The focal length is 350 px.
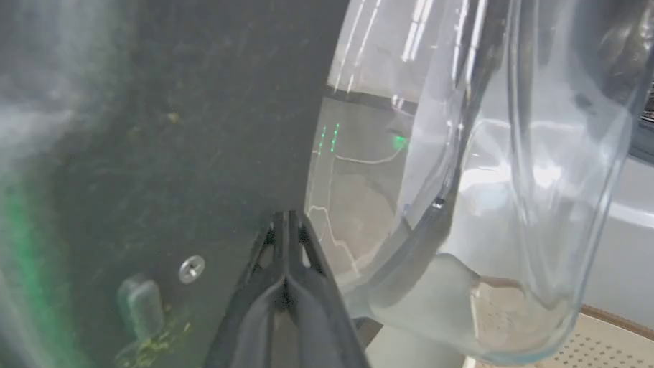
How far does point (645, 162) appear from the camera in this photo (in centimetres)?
44.2

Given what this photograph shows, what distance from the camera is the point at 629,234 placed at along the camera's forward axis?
0.484 m

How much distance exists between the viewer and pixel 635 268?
1.672 feet

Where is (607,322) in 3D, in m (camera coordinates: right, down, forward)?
(0.358, 0.177, 0.458)

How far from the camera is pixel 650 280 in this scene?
510 mm

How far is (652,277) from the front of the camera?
507 millimetres

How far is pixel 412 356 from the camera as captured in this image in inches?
22.60

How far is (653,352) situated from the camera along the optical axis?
0.447 meters

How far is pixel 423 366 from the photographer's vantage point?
56.1 cm
